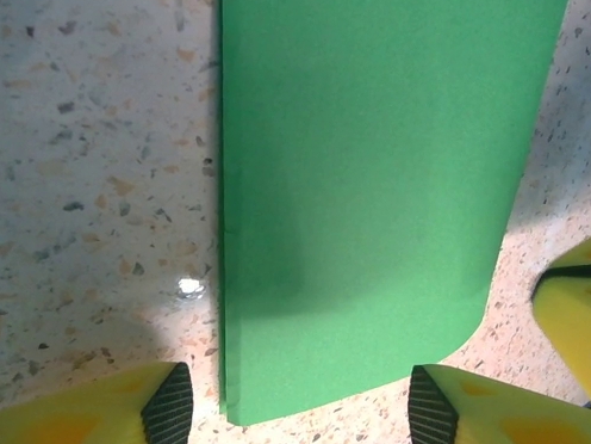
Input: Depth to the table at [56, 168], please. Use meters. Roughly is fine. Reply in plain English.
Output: From the lens, the table at [56, 168] is about 0.07 meters away.
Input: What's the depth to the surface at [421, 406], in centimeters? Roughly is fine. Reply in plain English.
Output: The camera is separated from the surface at [421, 406] by 9 centimeters.
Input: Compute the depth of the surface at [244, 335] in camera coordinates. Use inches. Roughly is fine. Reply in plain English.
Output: The surface at [244, 335] has a depth from the camera of 4 inches.
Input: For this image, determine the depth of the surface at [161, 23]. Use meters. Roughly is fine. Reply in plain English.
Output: The range from the camera to the surface at [161, 23] is 0.07 meters.
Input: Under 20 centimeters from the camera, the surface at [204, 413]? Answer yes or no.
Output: yes
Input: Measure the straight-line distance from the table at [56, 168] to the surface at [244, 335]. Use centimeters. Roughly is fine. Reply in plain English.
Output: The vector from the table at [56, 168] to the surface at [244, 335] has a length of 6 centimeters.
